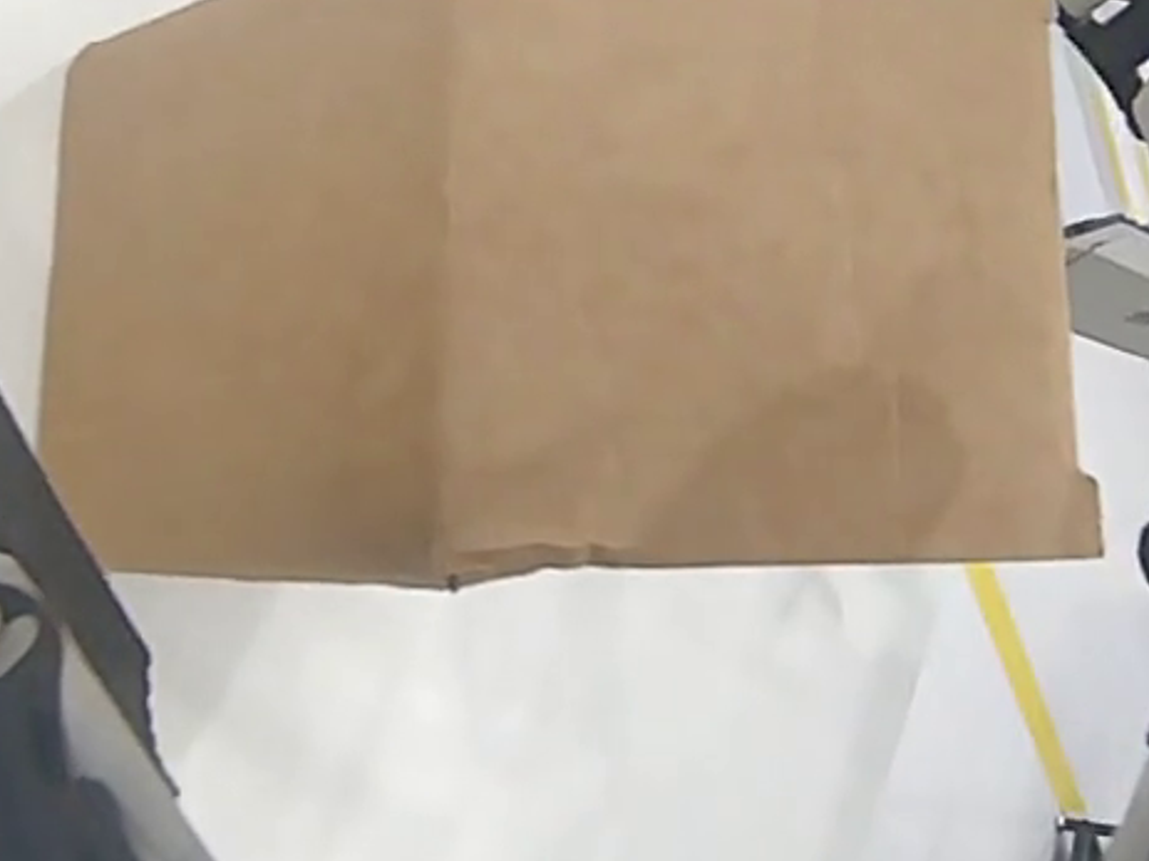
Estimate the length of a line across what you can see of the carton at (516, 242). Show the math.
Physical span ≈ 14.5 cm
Edge pixels: (47, 264), (1059, 218)
Apparent span = √((1059 − 47)² + (264 − 218)²) = 1013 px
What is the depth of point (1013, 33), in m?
0.153
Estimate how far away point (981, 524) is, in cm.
14.1
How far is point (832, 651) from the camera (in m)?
0.401
